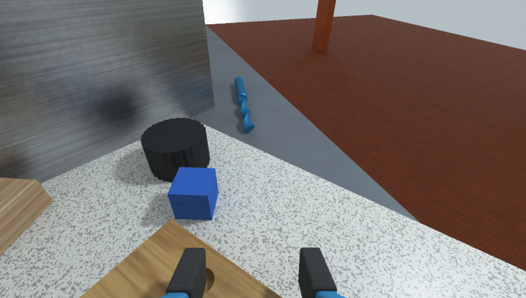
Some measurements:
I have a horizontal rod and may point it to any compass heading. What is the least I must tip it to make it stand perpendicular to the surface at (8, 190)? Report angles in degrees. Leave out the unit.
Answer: 90
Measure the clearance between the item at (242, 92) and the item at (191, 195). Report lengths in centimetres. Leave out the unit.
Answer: 7.9
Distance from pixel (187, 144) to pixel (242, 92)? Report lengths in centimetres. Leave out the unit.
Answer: 13.4
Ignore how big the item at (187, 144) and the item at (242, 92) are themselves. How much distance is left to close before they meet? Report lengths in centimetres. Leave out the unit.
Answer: 4.3
